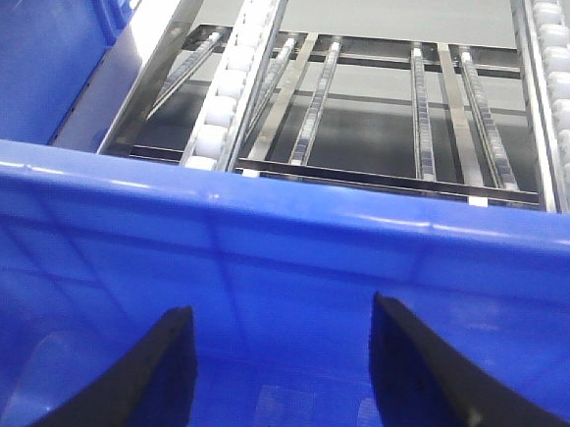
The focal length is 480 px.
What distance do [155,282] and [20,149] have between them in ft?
0.255

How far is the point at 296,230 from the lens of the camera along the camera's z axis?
0.157 metres

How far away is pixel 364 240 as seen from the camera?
0.508 ft

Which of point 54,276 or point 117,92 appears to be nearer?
point 54,276

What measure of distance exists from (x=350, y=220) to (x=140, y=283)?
0.111m

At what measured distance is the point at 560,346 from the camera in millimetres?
192

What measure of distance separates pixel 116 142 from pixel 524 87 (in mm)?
381

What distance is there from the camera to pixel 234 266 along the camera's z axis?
0.609 ft

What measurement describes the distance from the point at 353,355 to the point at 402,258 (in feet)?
0.327

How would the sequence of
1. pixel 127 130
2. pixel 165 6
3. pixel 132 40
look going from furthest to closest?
pixel 165 6, pixel 132 40, pixel 127 130

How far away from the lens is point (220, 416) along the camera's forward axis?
0.271 meters

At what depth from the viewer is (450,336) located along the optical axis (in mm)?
201

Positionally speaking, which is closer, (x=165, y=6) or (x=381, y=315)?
(x=381, y=315)

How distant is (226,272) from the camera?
0.627 ft

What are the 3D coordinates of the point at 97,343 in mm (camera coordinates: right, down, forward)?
(-112, 78, 290)

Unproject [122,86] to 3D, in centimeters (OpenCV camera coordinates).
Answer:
(-13.9, -10.8, 40.9)

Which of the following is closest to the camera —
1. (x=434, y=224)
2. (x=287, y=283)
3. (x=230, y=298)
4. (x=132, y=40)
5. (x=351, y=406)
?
(x=434, y=224)

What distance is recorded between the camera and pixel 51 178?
162mm

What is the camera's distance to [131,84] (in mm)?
412

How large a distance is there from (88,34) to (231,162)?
16.7 cm

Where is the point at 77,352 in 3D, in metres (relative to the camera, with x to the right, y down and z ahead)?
(-0.124, 0.083, 0.287)

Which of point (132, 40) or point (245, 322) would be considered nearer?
point (245, 322)

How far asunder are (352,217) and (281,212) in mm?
22
